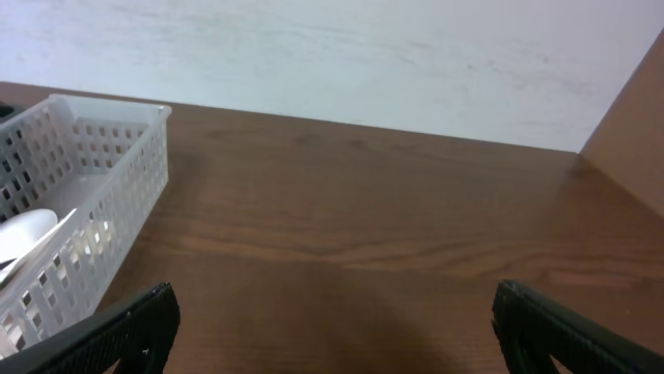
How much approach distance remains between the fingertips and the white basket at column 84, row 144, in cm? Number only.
28.2

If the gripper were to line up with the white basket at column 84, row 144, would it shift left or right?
left

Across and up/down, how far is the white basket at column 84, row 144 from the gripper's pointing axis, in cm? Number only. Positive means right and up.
(-27.3, -4.2)

